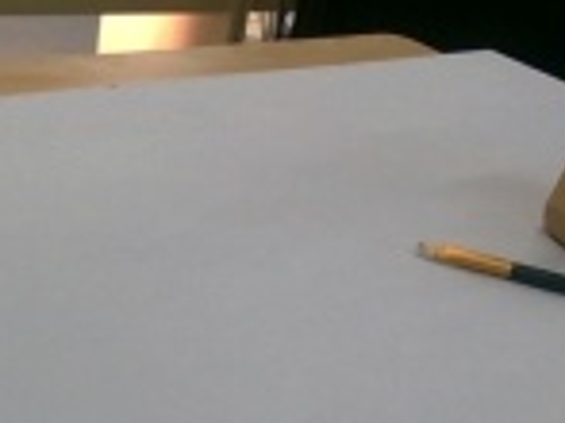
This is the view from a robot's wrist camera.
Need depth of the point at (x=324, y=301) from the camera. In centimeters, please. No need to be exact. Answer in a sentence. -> Its depth is about 33 centimetres.
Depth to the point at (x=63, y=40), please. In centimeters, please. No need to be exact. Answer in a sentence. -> It's roughly 257 centimetres from the lens.
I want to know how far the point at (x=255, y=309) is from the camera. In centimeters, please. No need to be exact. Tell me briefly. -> Estimated at 32 centimetres.
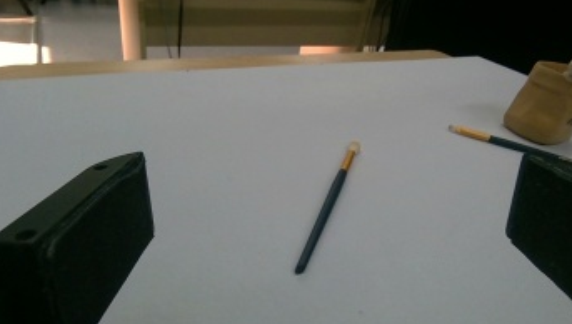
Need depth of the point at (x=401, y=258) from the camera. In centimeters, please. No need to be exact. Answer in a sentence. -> Its depth is about 22 centimetres.
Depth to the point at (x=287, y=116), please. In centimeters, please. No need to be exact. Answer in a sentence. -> It's roughly 37 centimetres from the lens.
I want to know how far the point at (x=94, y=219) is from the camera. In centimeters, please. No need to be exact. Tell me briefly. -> Estimated at 7 centimetres.
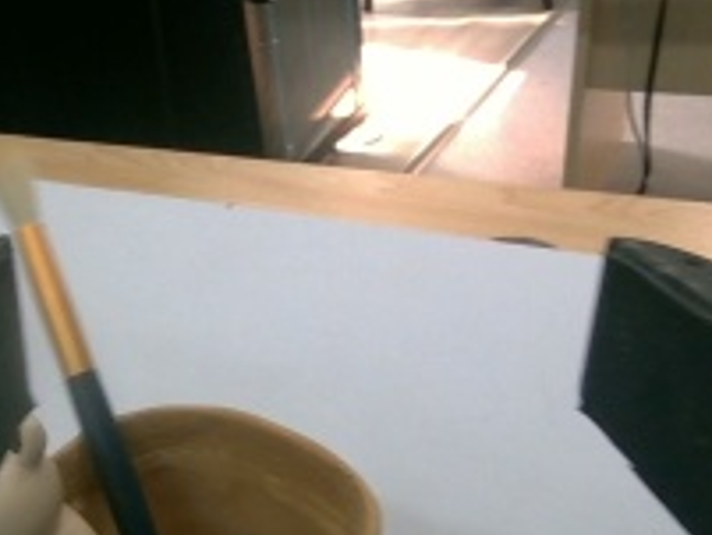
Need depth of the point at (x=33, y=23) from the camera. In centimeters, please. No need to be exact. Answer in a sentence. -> Its depth is about 147 centimetres.
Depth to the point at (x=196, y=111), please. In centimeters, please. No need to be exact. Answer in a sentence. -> It's roughly 155 centimetres from the lens.
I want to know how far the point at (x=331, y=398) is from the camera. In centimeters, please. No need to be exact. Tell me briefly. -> Estimated at 29 centimetres.
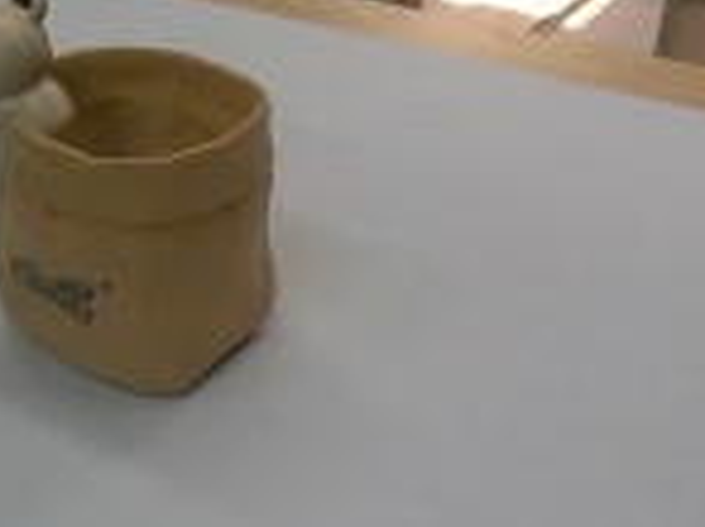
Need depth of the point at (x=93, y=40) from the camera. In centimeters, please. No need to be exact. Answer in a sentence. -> Its depth is about 53 centimetres.
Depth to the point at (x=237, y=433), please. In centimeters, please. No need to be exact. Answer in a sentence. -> It's roughly 29 centimetres from the lens.
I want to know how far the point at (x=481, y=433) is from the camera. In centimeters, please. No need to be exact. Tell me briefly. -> Estimated at 29 centimetres.
